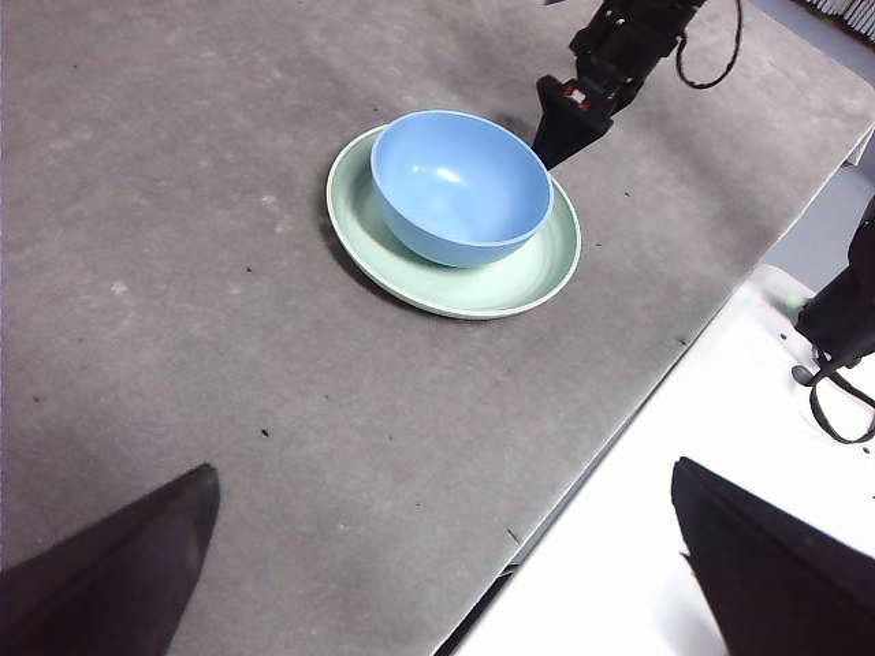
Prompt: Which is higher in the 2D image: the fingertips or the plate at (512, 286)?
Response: The plate at (512, 286).

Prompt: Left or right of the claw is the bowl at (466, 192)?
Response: Right.

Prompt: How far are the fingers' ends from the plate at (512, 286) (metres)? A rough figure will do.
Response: Approx. 0.36 m.

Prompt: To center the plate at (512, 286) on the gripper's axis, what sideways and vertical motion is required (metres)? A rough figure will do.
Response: Right 0.05 m / down 0.06 m.

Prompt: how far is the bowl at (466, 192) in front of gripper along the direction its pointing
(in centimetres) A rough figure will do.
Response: Approx. 42 cm.

